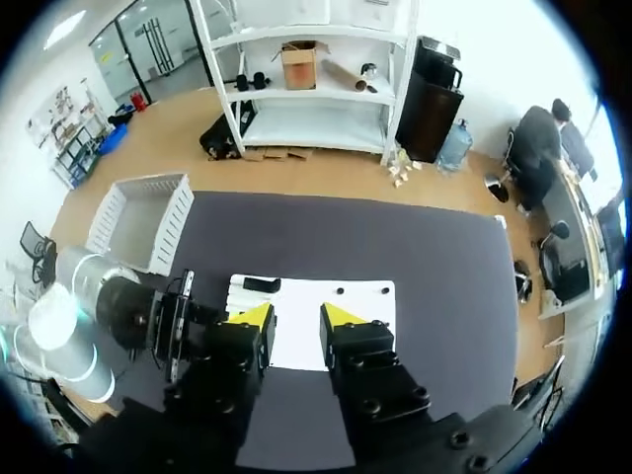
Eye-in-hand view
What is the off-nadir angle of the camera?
~26 deg
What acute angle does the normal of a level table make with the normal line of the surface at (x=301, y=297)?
~1 deg
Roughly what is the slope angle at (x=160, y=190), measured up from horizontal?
~76 deg
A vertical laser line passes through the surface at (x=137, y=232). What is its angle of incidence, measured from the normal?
~1 deg
